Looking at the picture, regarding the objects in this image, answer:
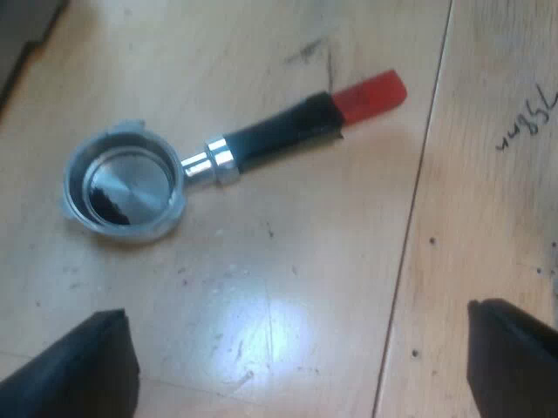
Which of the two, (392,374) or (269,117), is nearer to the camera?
(392,374)

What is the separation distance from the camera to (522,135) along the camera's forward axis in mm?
361

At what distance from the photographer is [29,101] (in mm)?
322

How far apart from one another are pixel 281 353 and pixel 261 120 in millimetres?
139

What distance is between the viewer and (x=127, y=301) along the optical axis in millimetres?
292

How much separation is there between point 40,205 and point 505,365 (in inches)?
10.71

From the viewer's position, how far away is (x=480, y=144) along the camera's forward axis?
0.35m

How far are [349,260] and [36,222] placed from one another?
0.591ft

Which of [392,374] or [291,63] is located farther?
[291,63]

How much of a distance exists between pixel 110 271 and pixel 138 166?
61 millimetres

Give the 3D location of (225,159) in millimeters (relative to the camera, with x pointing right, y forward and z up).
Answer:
(-35, 305, 36)

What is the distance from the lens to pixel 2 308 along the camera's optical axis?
282 millimetres

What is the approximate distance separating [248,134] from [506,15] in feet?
0.74

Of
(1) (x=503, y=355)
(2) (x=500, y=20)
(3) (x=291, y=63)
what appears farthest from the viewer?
(2) (x=500, y=20)

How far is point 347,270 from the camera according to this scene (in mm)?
314

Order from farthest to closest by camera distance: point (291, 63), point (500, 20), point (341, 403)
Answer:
point (500, 20), point (291, 63), point (341, 403)

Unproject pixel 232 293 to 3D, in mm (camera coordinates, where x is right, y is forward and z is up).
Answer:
(-31, 300, -41)

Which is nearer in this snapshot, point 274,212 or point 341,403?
point 341,403

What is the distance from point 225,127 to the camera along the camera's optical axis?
1.096 ft

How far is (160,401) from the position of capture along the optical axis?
10.92 inches

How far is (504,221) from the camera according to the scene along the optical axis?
33.8cm

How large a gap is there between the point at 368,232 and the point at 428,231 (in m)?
0.04

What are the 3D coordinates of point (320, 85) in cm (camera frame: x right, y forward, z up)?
(2.3, 35.3, 9.1)
